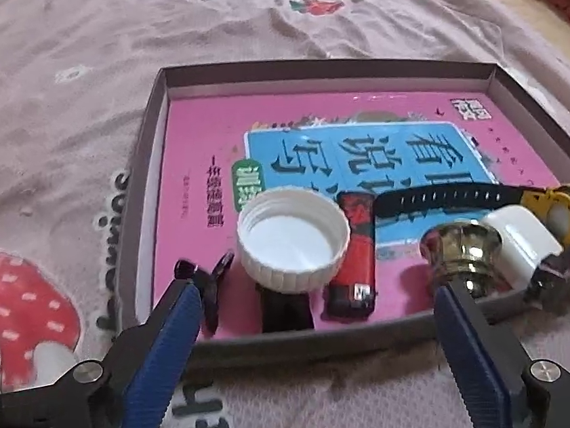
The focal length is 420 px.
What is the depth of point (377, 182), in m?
0.270
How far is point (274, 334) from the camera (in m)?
0.155
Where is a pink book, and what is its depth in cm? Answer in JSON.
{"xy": [205, 145], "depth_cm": 28.1}
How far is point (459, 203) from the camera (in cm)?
25.5
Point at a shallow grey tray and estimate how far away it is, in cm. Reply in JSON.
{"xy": [150, 174], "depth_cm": 24.0}
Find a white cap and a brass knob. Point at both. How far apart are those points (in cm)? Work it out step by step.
White cap: pixel (291, 238), depth ≈ 18.6 cm
Brass knob: pixel (463, 254), depth ≈ 18.6 cm
Difference in the image plane ≈ 8.1 cm
Depth difference = 18.6 − 18.6 = 0.0 cm
Distance = √(difference in the image plane² + depth difference²) = √(8.1² + 0.0²) = 8.1 cm
